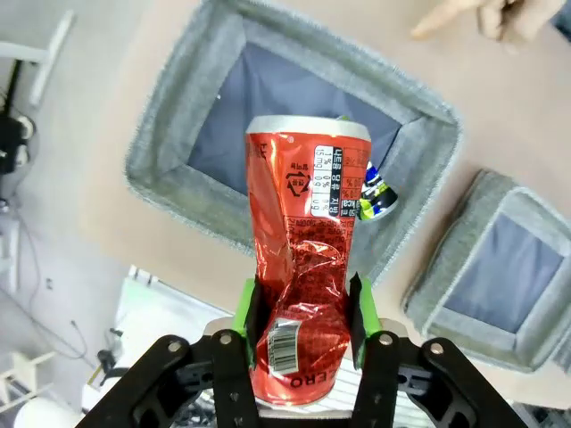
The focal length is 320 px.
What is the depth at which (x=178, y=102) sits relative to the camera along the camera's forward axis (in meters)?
0.332

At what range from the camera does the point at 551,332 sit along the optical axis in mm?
379

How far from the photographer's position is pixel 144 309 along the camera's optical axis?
0.570 meters

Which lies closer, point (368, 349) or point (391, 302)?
point (368, 349)

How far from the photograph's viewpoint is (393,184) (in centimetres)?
36.2

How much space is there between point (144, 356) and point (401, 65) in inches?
14.94

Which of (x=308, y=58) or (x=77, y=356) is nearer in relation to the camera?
(x=308, y=58)

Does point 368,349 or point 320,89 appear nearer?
point 368,349

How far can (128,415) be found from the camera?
68mm

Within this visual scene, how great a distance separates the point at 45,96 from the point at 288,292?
5.707ft

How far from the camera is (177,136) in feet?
1.167

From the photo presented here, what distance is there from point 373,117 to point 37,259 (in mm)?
1905

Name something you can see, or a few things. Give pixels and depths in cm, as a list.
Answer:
- can (308,242): 12.0 cm

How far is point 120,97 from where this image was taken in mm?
352

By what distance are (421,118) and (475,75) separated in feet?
0.353

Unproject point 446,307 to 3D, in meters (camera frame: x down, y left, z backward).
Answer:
(0.126, -0.225, -0.416)

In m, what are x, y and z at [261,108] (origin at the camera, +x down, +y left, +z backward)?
(-0.125, 0.031, -0.353)

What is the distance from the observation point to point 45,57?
3.614ft
